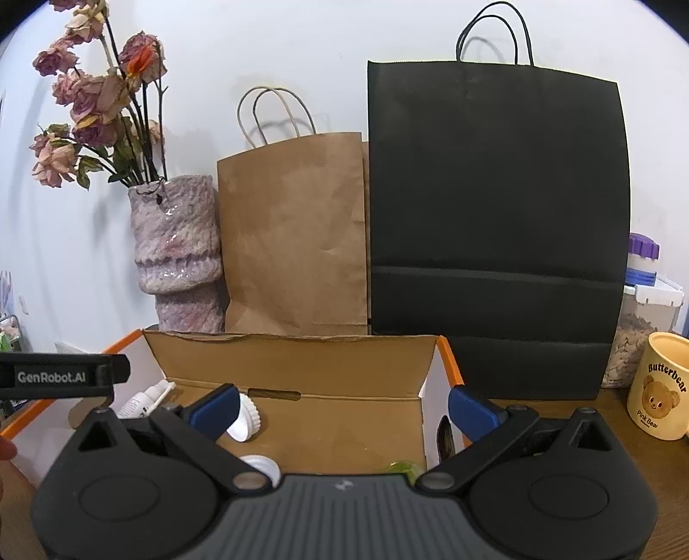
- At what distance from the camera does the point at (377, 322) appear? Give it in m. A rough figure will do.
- 0.31 metres.
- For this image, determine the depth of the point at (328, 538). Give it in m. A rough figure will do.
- 0.04 metres.
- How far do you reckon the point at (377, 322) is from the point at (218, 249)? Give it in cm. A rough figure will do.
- 25 centimetres.
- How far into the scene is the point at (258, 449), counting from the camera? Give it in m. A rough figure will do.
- 0.25 metres.
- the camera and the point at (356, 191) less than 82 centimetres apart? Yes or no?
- Yes.
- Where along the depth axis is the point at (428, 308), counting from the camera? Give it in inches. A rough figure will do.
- 11 inches.
